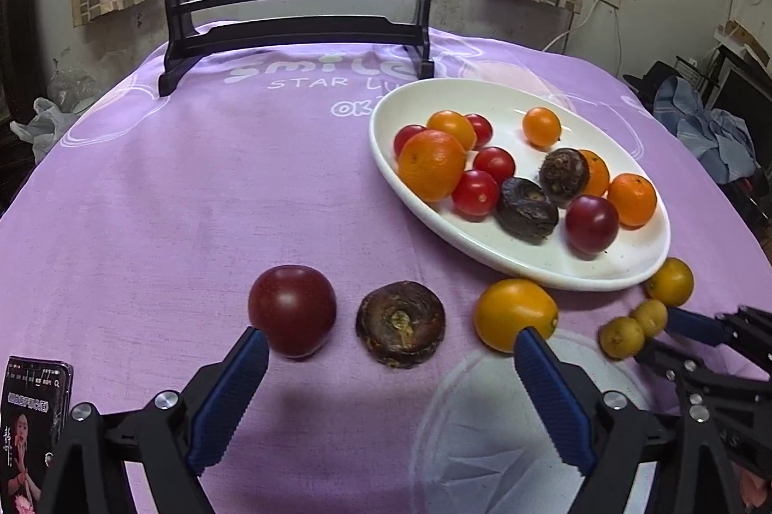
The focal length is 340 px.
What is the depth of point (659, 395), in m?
0.142
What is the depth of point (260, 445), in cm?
12.0
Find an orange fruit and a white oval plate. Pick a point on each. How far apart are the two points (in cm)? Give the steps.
Orange fruit: pixel (433, 157), depth ≈ 18.4 cm
White oval plate: pixel (636, 253), depth ≈ 20.0 cm
Difference in the image plane ≈ 16.8 cm
Depth difference = 20.0 − 18.4 = 1.6 cm
Straight-line distance = √(difference in the image plane² + depth difference²) = √(16.8² + 1.6²) = 16.9 cm
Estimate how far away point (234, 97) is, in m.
0.301
